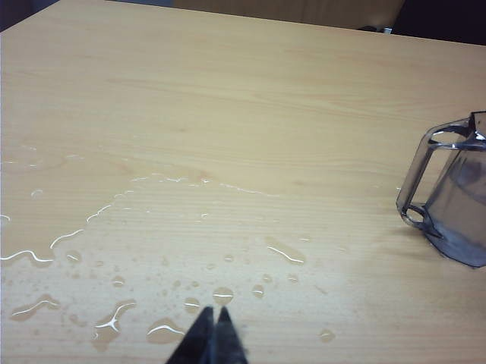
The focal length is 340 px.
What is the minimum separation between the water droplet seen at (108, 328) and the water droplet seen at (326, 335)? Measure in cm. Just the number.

11.8

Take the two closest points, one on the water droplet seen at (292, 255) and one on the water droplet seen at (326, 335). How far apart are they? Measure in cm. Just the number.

5.2

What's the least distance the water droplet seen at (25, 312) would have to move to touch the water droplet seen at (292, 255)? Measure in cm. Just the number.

14.7

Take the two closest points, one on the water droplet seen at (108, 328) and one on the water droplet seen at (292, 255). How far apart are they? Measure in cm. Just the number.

10.4

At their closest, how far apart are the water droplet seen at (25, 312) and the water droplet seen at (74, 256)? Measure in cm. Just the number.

2.8

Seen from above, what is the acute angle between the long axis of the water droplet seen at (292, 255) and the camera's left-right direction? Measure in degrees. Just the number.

39

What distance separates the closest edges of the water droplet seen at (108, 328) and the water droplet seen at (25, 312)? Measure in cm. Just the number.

2.8

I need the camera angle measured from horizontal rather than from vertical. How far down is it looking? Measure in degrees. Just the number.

38

